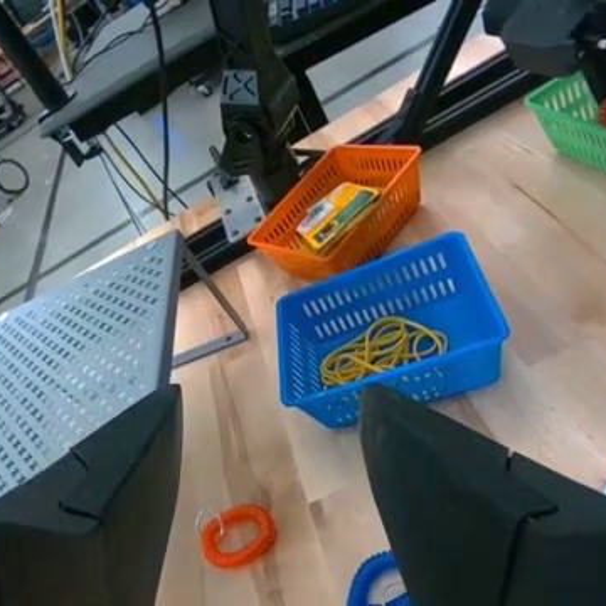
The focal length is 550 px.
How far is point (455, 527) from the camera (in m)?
0.072
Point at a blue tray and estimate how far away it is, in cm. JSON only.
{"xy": [423, 374], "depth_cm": 35.2}
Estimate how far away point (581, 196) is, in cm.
43.9
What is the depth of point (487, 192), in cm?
49.8
